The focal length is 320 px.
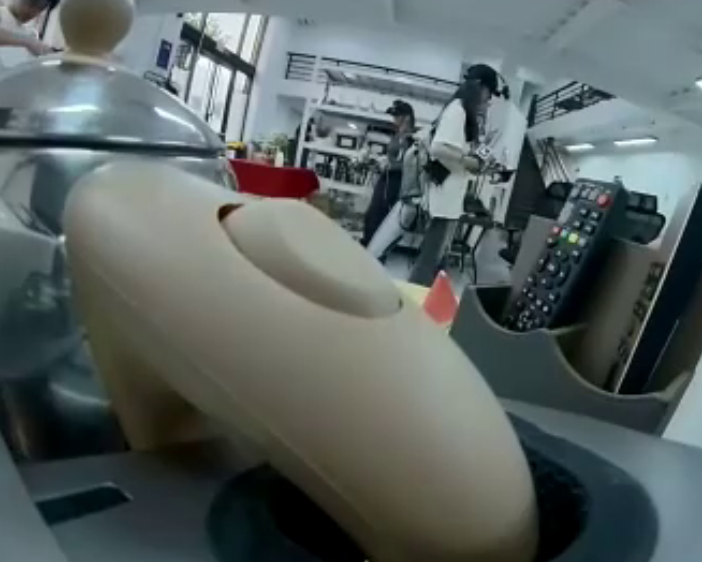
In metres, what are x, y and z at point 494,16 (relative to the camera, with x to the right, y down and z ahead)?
(1.432, -2.922, 2.600)

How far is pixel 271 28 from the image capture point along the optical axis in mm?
6229

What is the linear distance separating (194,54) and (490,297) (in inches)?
300.47

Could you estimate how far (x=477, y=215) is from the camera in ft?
8.736

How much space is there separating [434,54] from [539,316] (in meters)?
7.678

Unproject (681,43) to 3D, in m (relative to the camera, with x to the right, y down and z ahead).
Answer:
(3.007, -2.237, 1.515)

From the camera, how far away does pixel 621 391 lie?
12.7 cm

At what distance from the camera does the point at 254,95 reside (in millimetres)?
6869

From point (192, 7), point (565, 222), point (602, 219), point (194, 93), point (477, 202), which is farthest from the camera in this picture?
point (194, 93)

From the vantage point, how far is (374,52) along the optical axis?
20.053ft

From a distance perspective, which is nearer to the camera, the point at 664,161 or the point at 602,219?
the point at 602,219

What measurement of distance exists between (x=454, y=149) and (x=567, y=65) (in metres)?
3.039

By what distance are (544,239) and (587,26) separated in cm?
346.1

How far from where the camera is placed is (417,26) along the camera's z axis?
10.228 feet

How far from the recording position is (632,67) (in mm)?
2355

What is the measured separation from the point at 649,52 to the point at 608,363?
4142mm

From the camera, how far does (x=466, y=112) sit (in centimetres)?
148.1

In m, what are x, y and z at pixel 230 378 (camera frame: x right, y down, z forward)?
(-0.029, 0.023, 0.077)

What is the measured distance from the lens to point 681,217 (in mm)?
104

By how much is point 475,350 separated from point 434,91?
345.3cm

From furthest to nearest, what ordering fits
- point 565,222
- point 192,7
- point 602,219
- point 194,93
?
point 194,93 → point 192,7 → point 565,222 → point 602,219

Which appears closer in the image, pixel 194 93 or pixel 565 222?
pixel 565 222
